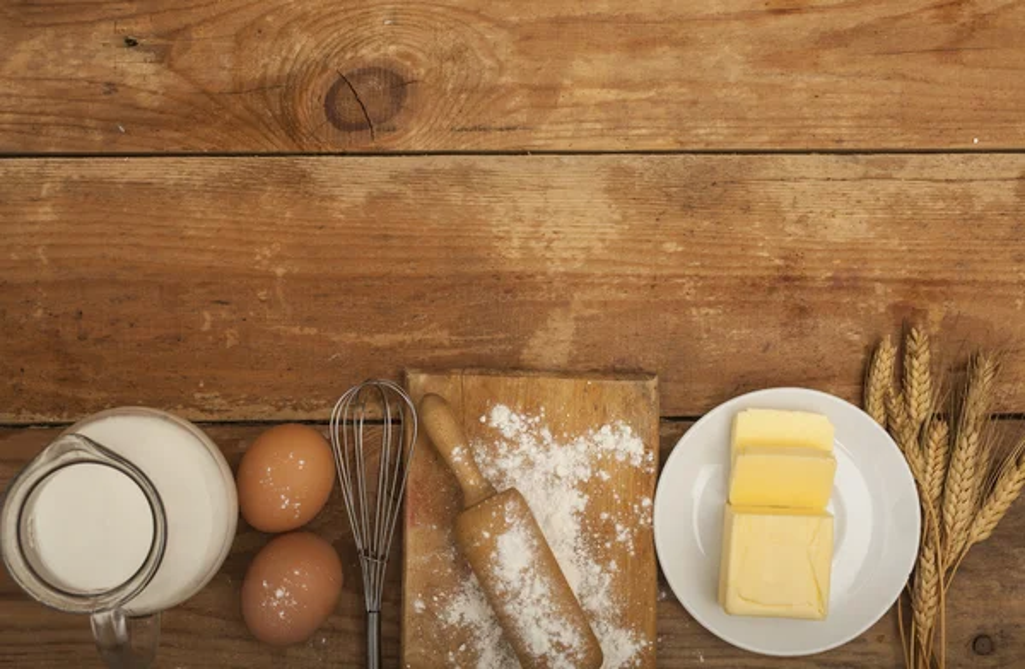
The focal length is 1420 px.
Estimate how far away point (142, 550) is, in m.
0.642
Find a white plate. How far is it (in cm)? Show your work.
Pixel: (853, 507)
Edges: (655, 521), (918, 531)
Span in pixels = √((918 − 655)² + (531 − 521)²) = 263 px
True span ≈ 13.5 cm
Distance from the camera = focal length × true span ÷ span in pixels = 1420 × 13.5 ÷ 263 = 72.9 cm
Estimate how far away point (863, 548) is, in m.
0.730
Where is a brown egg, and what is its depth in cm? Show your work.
Pixel: (291, 587)
Edges: (262, 640), (320, 538)
Span in pixels = √((320 − 262)² + (640 − 538)²) = 117 px
True span ≈ 5.9 cm
Distance from the camera = focal length × true span ÷ span in pixels = 1420 × 5.9 ÷ 117 = 71.6 cm
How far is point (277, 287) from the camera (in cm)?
74.6
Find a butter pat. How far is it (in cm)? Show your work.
Pixel: (776, 562)
Edges: (723, 558), (831, 567)
Span in pixels = √((831 − 723)² + (567 − 558)²) = 108 px
True span ≈ 5.3 cm
Distance from the camera = focal length × true span ÷ span in pixels = 1420 × 5.3 ÷ 108 = 69.7 cm
